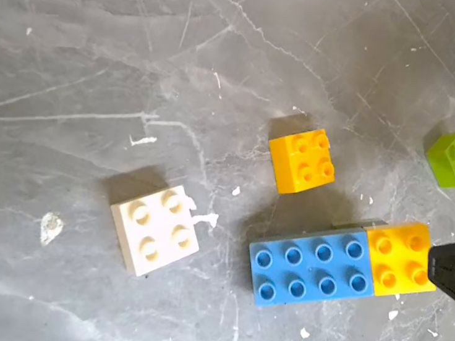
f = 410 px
An arrow drawn on the photo from the blue brick located at column 314, row 267 to the yellow square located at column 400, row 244 points which way horizontally, left or right?
1: left
2: right
=> 2: right
Towing the blue brick located at column 314, row 267 and the lime green brick located at column 454, row 162 away from the lens together, is the lime green brick located at column 454, row 162 the trailing one?
1: yes
2: no
=> 2: no
Tapping the blue brick located at column 314, row 267 on its right side as the camera sees it: will that move the blue brick located at column 314, row 267 away from the lime green brick located at column 454, row 162?
1: yes
2: no
=> 1: yes
If pixel rows were numbered from the bottom of the photo upward, which of the blue brick located at column 314, row 267 or the lime green brick located at column 454, row 162 would sit on a higher-numbered row?
1: the lime green brick
2: the blue brick
=> 1: the lime green brick
Were both items moved onto the same ray from the camera without changing their distances, which would be the occluder, the blue brick located at column 314, row 267 or the lime green brick located at column 454, row 162?
1: the lime green brick
2: the blue brick
=> 2: the blue brick
